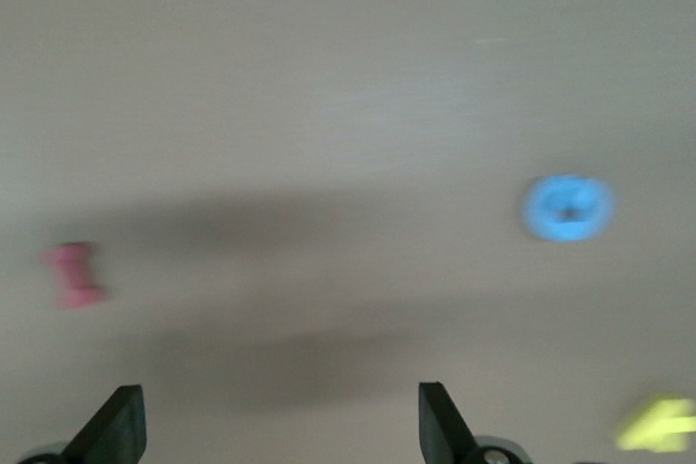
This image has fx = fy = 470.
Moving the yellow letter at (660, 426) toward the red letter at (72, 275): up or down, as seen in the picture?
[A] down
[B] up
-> B
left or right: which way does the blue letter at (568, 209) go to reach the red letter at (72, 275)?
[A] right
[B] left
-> B
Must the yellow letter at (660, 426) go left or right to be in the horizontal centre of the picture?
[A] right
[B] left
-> B
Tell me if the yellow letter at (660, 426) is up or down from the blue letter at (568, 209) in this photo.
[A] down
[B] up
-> A
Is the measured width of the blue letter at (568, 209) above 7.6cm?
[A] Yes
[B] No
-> B
